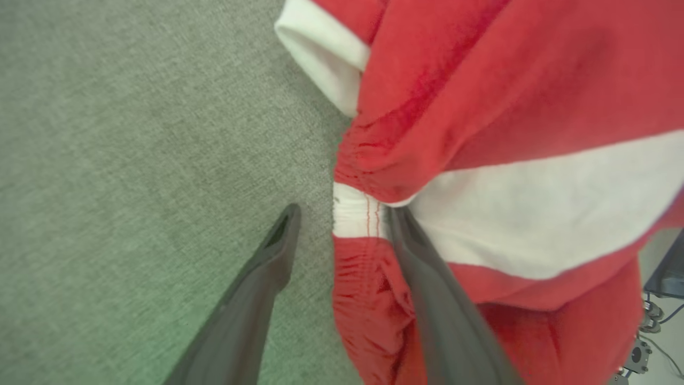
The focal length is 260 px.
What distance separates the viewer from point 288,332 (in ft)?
0.329

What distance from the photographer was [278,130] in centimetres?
10.2

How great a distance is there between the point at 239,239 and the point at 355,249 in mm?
44

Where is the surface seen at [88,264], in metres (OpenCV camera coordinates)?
(-0.085, 0.021, 0.083)

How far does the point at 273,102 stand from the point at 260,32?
0.030 meters

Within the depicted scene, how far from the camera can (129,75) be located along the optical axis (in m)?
0.090

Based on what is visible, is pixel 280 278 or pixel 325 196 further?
pixel 325 196

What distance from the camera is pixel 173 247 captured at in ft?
0.296

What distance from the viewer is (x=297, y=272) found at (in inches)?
4.01

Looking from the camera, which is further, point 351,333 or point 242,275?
point 351,333

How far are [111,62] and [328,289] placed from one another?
0.118 meters

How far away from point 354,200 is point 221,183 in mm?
51

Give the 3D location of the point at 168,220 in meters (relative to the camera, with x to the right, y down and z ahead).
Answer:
(-0.062, 0.006, 0.090)

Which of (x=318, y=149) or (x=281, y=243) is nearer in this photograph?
(x=281, y=243)

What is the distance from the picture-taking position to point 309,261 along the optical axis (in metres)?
0.103

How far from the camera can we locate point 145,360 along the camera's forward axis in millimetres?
86

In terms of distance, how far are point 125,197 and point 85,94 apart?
1.56 inches

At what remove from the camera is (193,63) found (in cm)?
9.6

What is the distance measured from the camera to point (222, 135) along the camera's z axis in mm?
97

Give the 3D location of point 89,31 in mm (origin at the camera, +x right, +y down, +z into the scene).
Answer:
(-93, -63, 88)

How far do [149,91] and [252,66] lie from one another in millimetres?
38
